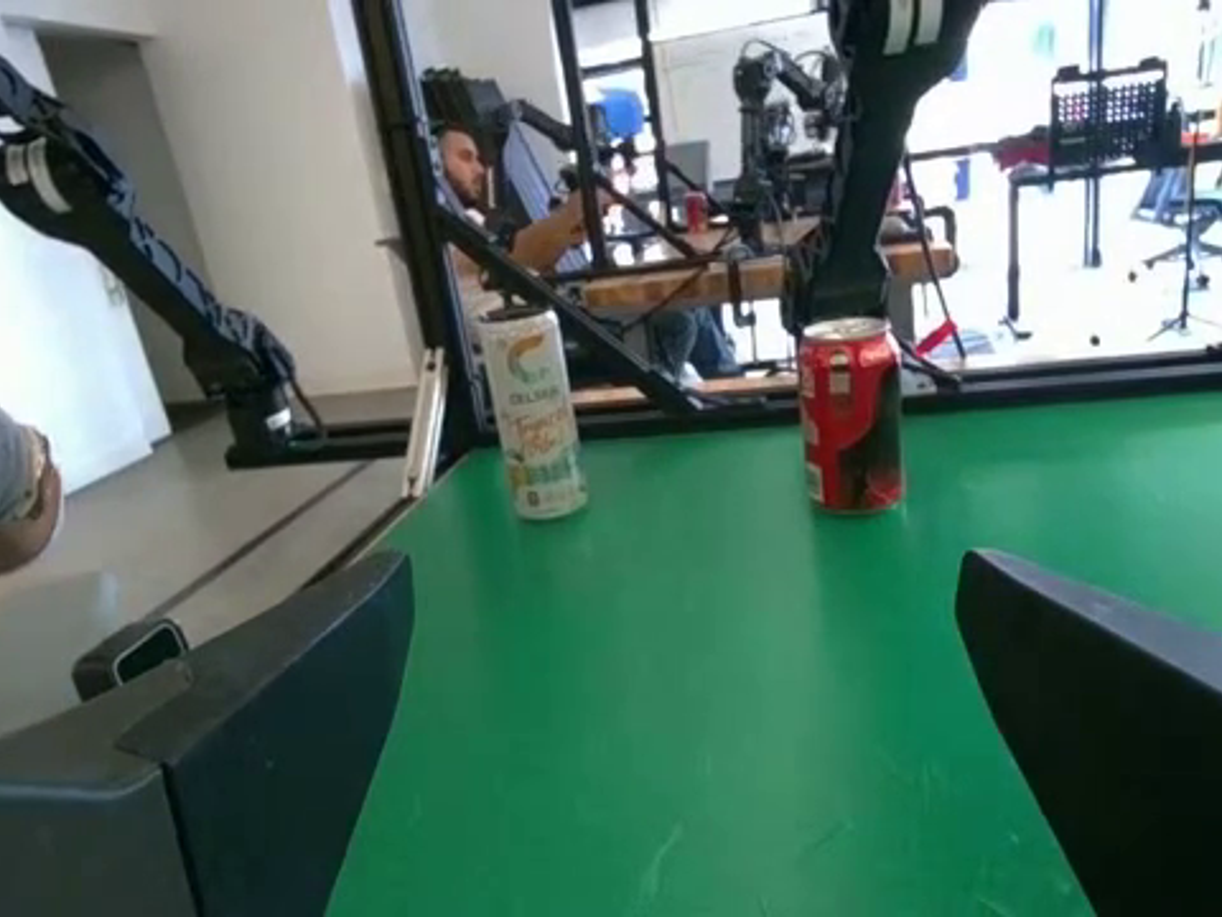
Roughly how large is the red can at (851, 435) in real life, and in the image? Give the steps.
Real size ≈ 12.8 cm
Edge pixels: (848, 319), (853, 510)
Apparent size = sqrt((853 - 848)^2 + (510 - 319)^2) = 191 px
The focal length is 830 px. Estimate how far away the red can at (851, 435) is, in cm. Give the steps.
Depth = focal length * real size / apparent size = 830 * 12.8 / 191 = 55.6 cm
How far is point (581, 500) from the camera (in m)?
0.651
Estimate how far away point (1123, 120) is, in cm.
330.6
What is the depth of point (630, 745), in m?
0.378
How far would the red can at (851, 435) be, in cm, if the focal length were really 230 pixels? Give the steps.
Depth = focal length * real size / apparent size = 230 * 12.8 / 191 = 15.4 cm
